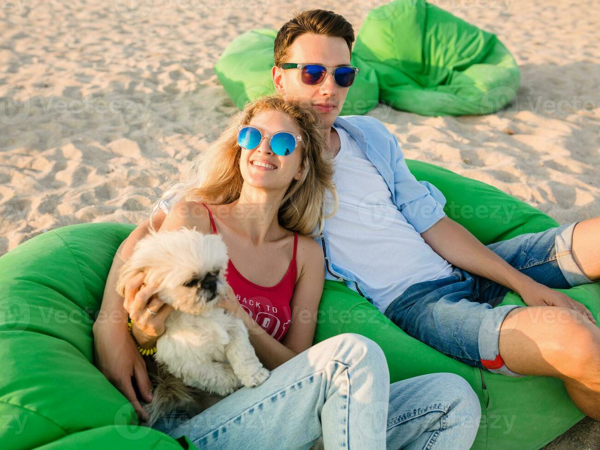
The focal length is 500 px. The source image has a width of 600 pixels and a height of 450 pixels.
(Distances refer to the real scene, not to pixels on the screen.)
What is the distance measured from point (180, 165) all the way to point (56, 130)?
1482 millimetres

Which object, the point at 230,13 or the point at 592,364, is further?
the point at 230,13

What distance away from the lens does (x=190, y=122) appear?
5.50 m

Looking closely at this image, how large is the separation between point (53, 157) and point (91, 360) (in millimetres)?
3183

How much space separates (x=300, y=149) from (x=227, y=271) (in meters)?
0.70

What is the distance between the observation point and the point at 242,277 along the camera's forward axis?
7.54 ft

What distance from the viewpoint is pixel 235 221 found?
2489 millimetres

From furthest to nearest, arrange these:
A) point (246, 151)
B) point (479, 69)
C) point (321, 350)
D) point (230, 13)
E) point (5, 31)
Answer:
point (230, 13) > point (5, 31) > point (479, 69) > point (246, 151) > point (321, 350)

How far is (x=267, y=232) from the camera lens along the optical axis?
8.33 feet

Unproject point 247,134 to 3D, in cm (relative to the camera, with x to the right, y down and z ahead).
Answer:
(-25, -43, 237)

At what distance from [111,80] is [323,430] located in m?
5.55

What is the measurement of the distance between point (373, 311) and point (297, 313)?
1.30ft

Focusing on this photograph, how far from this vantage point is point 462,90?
590 cm

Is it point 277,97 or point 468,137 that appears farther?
point 468,137

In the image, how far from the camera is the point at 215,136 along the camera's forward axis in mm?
5271

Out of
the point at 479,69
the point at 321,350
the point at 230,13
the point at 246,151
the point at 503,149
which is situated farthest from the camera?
the point at 230,13

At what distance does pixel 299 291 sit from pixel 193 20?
7.80 metres

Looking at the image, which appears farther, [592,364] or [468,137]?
[468,137]

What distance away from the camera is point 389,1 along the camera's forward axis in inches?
414

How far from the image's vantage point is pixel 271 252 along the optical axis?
2468mm

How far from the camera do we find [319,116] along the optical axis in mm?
2752

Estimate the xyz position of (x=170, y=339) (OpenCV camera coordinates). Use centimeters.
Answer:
(-49, 43, 188)

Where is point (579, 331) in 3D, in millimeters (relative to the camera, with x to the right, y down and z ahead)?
(1144, 436, 2089)
